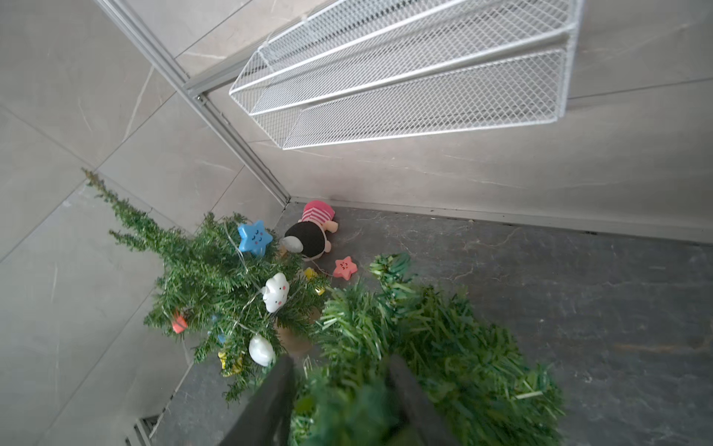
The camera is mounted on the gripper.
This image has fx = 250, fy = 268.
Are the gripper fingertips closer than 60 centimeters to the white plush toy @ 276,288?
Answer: yep
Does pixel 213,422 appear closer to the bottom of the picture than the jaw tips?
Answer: yep
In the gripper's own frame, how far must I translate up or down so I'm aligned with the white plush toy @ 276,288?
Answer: 15.9 centimeters down
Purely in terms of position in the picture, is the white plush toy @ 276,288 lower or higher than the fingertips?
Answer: higher
